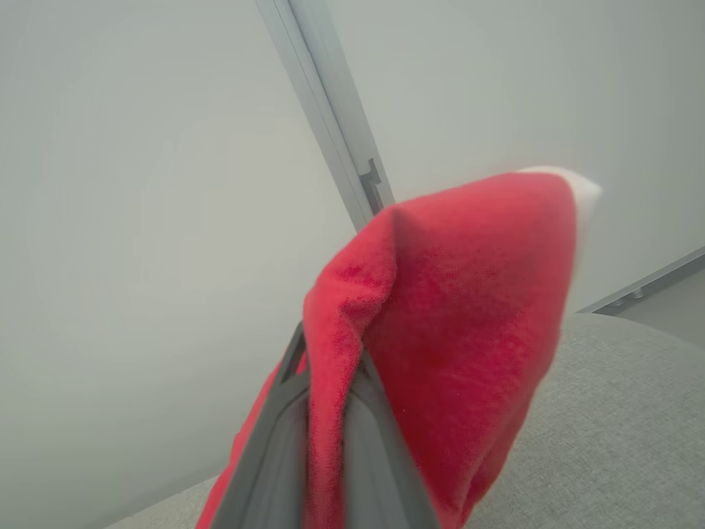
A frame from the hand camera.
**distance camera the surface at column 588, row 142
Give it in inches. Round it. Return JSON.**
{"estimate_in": 22}

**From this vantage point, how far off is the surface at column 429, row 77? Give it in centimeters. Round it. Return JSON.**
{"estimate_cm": 48}

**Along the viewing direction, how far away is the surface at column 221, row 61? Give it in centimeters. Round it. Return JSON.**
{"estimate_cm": 42}

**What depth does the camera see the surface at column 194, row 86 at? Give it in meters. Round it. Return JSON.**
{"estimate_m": 0.43}

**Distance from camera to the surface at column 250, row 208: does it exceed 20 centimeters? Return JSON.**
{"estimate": true}

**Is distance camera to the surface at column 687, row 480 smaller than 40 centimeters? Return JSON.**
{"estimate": true}

